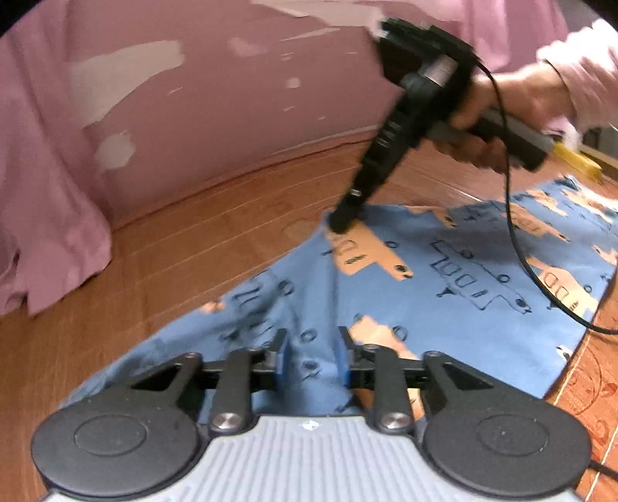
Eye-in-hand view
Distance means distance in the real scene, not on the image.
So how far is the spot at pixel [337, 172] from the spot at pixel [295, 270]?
Looks like 24.7 centimeters.

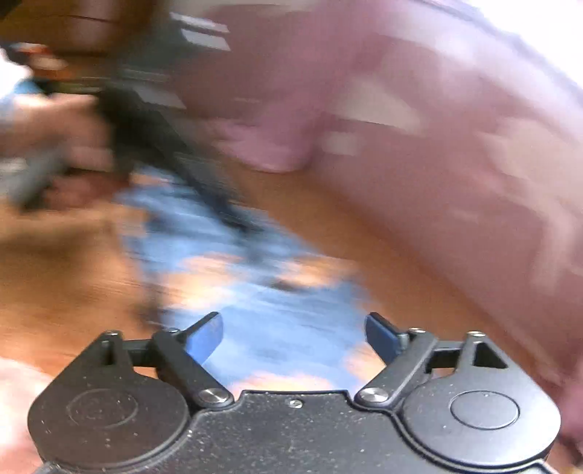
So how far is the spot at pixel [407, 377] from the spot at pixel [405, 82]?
Looks like 68.4 centimeters.

